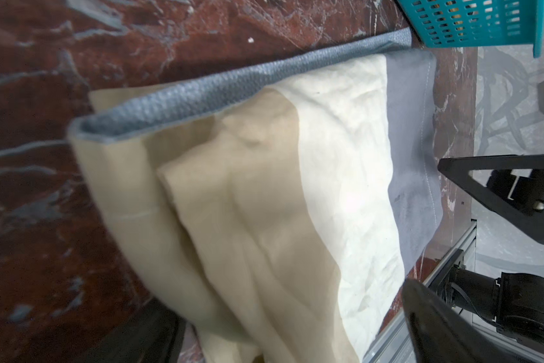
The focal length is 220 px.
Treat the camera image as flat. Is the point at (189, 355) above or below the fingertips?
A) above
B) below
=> B)
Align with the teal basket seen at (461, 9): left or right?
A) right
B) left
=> A)
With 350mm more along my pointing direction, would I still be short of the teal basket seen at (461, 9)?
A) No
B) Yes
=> A)
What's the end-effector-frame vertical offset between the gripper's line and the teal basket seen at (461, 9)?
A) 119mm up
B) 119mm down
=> A)
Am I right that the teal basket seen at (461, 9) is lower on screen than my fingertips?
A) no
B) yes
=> A)
